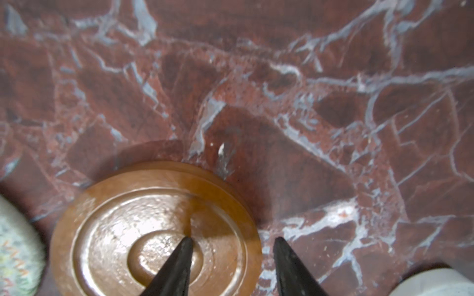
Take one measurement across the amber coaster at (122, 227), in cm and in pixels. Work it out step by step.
True size ≈ 9.5 cm
Edge pixels: (55, 228), (256, 228)
Apparent size = 256 − 55 = 201 px
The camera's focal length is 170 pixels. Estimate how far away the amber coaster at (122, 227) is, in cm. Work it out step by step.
Distance from the camera = focal length × true size ÷ apparent size = 170 × 9.5 ÷ 201 = 8.0 cm
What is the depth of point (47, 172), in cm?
8.2
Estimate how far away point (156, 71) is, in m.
0.075
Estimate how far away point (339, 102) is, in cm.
8.7
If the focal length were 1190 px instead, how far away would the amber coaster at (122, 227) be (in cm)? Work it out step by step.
Distance from the camera = focal length × true size ÷ apparent size = 1190 × 9.5 ÷ 201 = 56.2 cm
